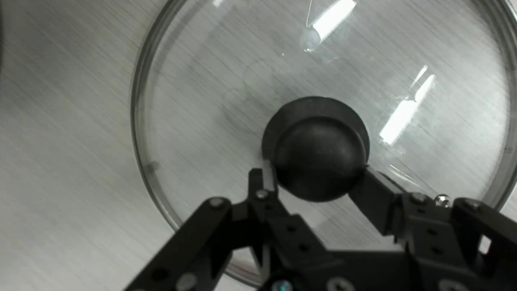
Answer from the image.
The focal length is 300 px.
With the gripper opened to 100 millimetres, will the dark round knob fit between the fingers?
Answer:
Yes
Give an estimate of the distance between the lid at x=410, y=59 and the dark round knob at x=315, y=140. Answer in mm.
Answer:
89 millimetres
Given the lid and the dark round knob, return the one closer to the camera.
Answer:
The dark round knob
